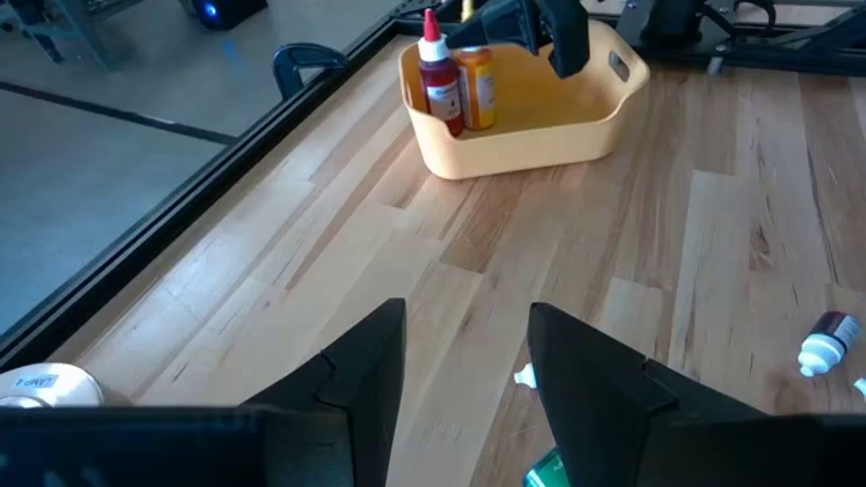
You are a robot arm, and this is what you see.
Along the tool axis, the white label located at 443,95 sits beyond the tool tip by thirty-three centimetres.
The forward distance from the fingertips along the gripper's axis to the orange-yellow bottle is thirty-four centimetres.
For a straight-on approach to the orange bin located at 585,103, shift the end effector fifteen centimetres right and four centimetres up.
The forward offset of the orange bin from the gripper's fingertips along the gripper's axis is thirty-nine centimetres.
